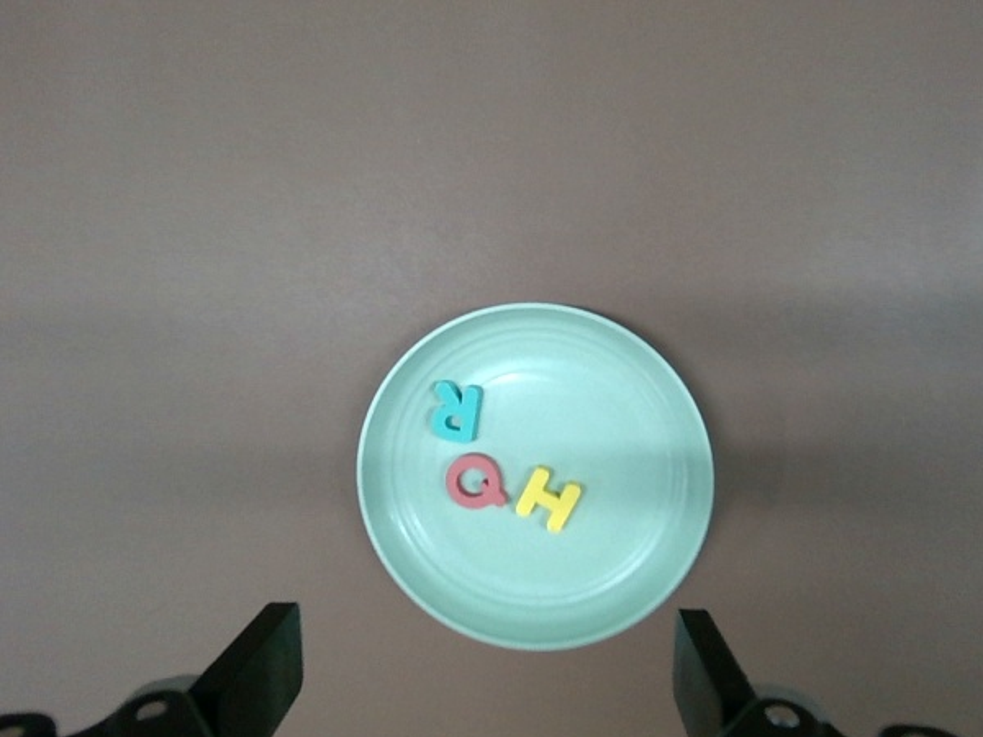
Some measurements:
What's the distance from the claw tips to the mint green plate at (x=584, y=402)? 21.3 centimetres.
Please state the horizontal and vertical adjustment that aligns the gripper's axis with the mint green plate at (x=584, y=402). Right by 4.1 centimetres; up by 4.3 centimetres.
